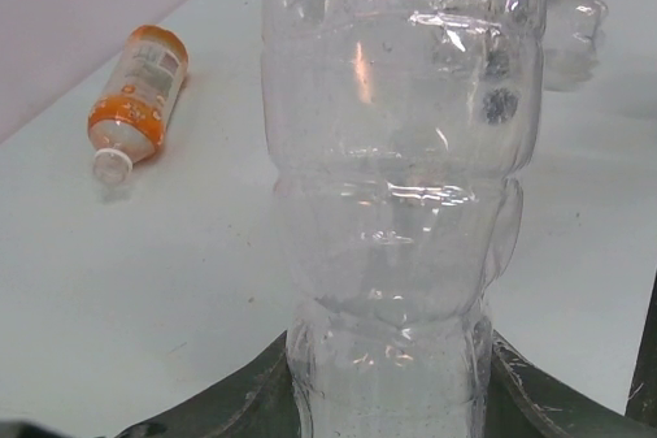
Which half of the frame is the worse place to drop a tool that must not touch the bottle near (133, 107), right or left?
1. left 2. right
1. left
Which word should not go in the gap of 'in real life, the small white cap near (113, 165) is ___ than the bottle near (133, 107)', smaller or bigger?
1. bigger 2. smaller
1. bigger
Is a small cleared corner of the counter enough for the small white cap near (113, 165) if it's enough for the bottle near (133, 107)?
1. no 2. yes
2. yes
